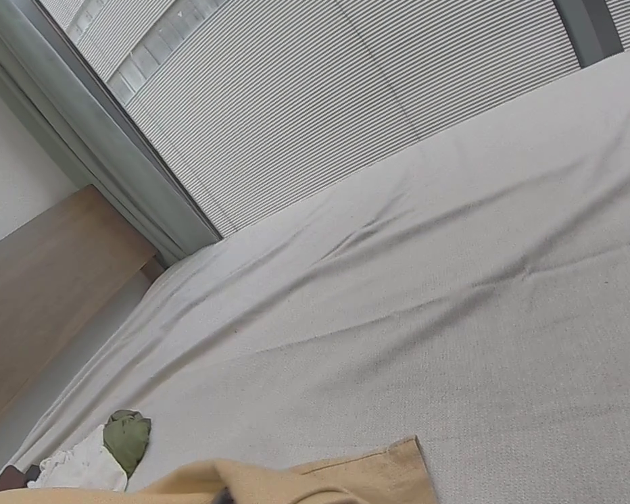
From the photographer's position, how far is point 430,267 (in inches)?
15.74

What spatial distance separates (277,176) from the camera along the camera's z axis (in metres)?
1.167

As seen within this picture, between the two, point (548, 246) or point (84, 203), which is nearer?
point (548, 246)

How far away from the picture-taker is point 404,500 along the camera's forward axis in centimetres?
18.3

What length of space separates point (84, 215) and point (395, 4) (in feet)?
3.983

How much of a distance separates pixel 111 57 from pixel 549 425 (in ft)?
4.891

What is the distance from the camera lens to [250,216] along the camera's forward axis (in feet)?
4.128

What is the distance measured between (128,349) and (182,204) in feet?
2.023

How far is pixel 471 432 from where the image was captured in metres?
0.211

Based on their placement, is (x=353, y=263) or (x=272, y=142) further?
(x=272, y=142)

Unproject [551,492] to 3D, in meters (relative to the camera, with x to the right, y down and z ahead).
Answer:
(0.138, 0.125, 0.150)

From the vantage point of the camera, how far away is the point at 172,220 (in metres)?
1.228

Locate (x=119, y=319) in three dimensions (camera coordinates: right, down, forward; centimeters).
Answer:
(-69.1, 23.0, 110.5)

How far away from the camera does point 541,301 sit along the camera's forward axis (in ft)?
0.891

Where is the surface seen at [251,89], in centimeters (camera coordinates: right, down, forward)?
(-18.5, -51.2, 105.2)

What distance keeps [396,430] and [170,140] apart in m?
1.236

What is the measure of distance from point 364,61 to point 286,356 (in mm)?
879

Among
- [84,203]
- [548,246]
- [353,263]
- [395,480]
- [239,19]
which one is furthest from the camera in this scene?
[84,203]

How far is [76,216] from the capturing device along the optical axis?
3.572 feet

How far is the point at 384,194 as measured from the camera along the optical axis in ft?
2.294

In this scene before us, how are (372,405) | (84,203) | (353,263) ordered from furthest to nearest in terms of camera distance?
1. (84,203)
2. (353,263)
3. (372,405)

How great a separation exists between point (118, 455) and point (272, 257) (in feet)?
1.602

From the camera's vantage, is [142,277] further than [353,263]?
Yes
